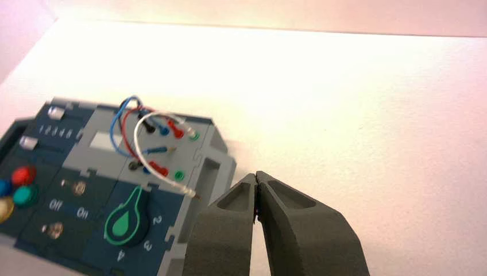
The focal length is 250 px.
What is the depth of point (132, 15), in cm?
57.9
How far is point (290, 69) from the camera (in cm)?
46.0
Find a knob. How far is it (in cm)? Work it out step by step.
Pixel: (127, 221)
Endpoints: (117, 207), (145, 234)
Span in the image = √((145 - 117)² + (234 - 207)²) = 39 px
Actual span ≈ 4.4 cm
Depth = focal length · actual span / span in the image = 250 · 4.4 / 39 = 28.2 cm
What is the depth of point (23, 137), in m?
0.380
